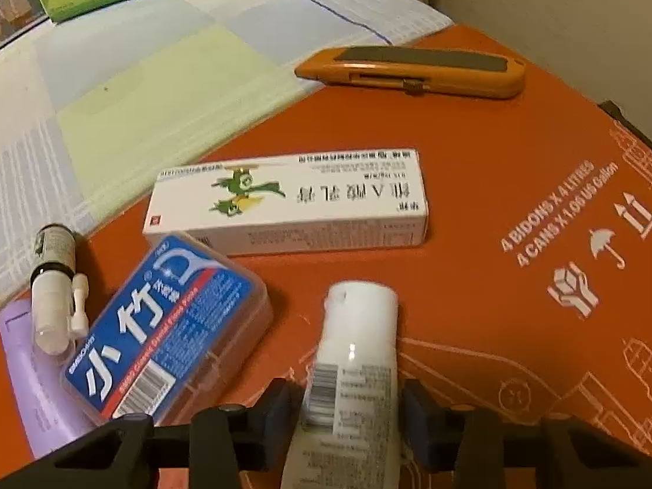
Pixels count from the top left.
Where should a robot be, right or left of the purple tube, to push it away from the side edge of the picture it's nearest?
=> left
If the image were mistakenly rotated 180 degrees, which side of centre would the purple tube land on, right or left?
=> right
